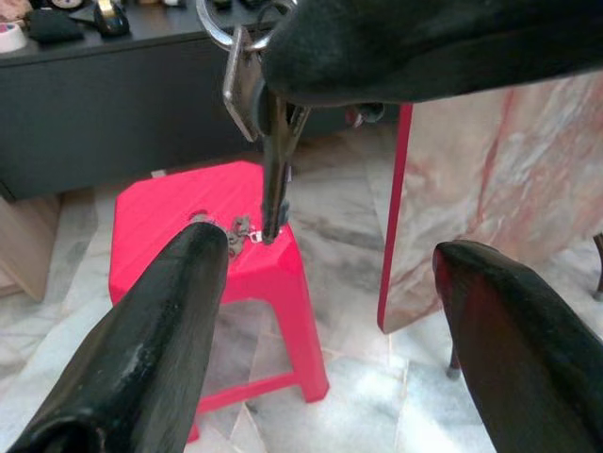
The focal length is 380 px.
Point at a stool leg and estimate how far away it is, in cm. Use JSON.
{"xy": [294, 313], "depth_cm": 56.0}
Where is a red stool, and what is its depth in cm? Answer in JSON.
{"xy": [154, 208], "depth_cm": 64.8}
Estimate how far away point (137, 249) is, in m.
0.584
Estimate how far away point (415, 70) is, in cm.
6.5
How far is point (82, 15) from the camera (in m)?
0.926
